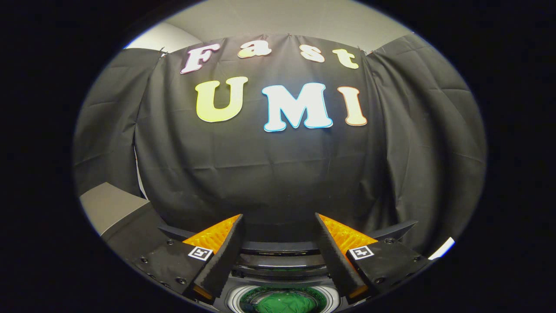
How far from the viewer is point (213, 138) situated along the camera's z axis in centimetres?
71.1

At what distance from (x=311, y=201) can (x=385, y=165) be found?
491 mm

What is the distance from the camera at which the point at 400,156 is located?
57.6 centimetres

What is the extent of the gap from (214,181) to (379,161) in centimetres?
96.8

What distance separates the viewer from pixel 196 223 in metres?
0.744

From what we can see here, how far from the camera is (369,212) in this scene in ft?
2.597

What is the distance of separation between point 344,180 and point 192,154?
0.889 metres

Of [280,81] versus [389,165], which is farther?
[280,81]

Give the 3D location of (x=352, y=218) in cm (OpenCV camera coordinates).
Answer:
(48.5, 44.1, 81.8)

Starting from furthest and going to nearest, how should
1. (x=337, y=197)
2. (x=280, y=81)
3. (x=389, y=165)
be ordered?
(x=337, y=197) > (x=280, y=81) > (x=389, y=165)

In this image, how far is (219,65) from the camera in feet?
2.152

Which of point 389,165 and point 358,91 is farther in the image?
point 358,91

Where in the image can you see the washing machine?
[282,256]

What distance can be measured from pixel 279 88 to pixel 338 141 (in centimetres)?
47.0

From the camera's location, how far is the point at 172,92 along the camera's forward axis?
603mm

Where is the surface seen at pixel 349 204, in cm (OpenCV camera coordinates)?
(43.1, 30.9, 79.7)

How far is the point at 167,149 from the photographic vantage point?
657 mm

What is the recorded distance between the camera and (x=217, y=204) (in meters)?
0.748
